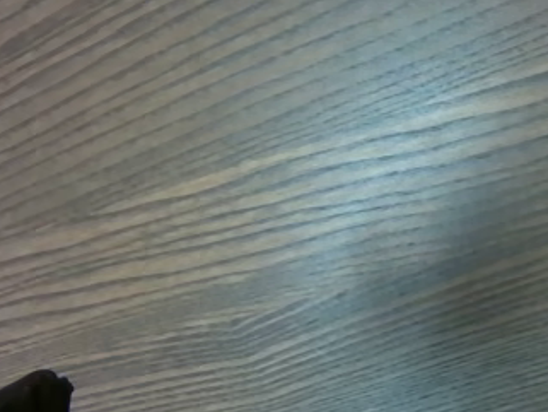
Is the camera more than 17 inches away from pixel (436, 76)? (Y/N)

N.

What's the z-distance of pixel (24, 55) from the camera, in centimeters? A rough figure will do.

Maybe 31 centimeters.

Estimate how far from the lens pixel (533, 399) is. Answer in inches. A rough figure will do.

The camera is 9 inches from pixel (533, 399).

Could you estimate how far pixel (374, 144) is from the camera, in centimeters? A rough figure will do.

About 26 centimeters.

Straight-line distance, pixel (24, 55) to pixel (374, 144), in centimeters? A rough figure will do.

I'd say 19 centimeters.

